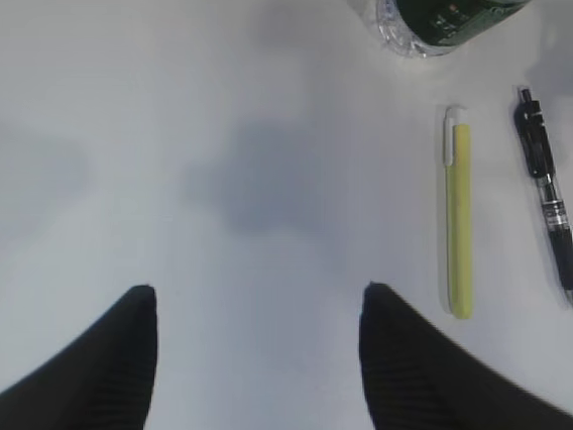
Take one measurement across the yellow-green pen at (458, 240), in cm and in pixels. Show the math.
True size ≈ 13.1 cm
Edges: (456, 106), (460, 318)
Size in pixels = sqrt((460 - 456)^2 + (318 - 106)^2) = 212 px
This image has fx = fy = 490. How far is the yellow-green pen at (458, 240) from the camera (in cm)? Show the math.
Depth = focal length * true size / size in pixels = 490 * 13.1 / 212 = 30.3 cm
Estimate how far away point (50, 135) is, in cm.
26.4
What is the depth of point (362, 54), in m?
0.311
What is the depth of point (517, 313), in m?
0.313
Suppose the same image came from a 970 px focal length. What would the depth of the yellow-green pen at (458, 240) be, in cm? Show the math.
Depth = focal length * true size / size in pixels = 970 * 13.1 / 212 = 59.9 cm
